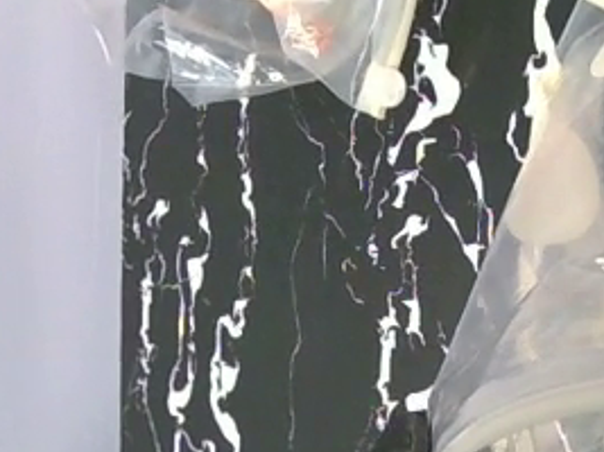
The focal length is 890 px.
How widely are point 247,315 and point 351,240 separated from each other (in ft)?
0.276

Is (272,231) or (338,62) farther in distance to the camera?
(272,231)

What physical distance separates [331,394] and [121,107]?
236 millimetres

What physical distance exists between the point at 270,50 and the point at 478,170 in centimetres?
10.7

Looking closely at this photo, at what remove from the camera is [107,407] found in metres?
0.569

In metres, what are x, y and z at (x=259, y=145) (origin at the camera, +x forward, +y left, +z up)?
(0.467, 0.020, 0.040)

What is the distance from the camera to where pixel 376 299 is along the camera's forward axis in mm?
404

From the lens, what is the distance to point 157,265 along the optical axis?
53.1cm

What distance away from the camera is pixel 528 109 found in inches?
13.70

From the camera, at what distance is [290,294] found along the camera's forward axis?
1.467 feet

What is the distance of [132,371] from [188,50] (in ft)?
0.713

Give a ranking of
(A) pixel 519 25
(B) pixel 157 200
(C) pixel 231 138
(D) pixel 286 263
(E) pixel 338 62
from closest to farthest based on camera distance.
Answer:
(A) pixel 519 25 < (E) pixel 338 62 < (D) pixel 286 263 < (C) pixel 231 138 < (B) pixel 157 200

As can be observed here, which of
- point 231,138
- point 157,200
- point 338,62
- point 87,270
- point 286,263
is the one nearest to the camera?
point 338,62

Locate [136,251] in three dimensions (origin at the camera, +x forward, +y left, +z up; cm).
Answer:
(54.6, 9.6, -1.7)

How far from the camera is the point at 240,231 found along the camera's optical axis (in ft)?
1.563

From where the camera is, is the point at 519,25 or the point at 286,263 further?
the point at 286,263

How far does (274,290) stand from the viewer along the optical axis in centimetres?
45.6

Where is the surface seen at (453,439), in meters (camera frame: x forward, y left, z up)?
(0.133, -0.023, -0.033)

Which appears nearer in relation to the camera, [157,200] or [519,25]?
[519,25]

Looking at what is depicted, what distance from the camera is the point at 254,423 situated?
46.6cm

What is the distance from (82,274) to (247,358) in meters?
0.158

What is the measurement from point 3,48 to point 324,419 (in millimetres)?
296

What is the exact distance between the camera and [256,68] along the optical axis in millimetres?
406
